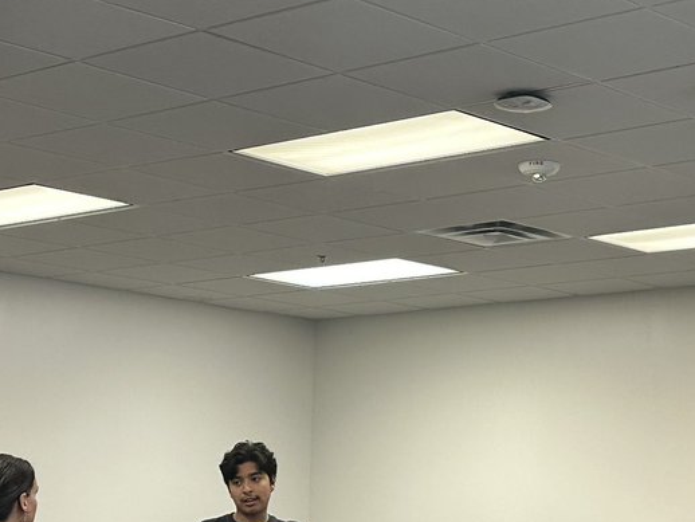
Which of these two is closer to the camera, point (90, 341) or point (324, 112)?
point (324, 112)

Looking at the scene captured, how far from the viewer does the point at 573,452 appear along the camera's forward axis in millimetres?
10169

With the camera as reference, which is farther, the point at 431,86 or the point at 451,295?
the point at 451,295

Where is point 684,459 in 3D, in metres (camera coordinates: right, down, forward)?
(2.13, 1.25, 9.62)

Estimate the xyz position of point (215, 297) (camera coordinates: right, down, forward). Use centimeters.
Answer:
(-91, 25, 1063)

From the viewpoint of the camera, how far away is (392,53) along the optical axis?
17.2ft

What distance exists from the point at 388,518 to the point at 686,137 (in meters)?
5.56

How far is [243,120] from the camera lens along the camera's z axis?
240 inches

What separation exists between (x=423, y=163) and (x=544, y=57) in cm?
156

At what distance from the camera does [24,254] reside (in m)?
9.22

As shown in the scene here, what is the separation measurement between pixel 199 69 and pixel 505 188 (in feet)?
6.97

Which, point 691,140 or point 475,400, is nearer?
point 691,140

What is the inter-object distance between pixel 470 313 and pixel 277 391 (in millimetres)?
1644

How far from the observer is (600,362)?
33.2 feet

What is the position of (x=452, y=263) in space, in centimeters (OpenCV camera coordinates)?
(63, 2, 915)

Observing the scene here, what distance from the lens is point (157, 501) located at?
10612 mm

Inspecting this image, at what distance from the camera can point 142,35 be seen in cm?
513

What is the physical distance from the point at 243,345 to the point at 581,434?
261cm

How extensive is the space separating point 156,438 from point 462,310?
2.32 m

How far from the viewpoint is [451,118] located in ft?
20.4

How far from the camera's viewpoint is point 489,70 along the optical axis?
540cm
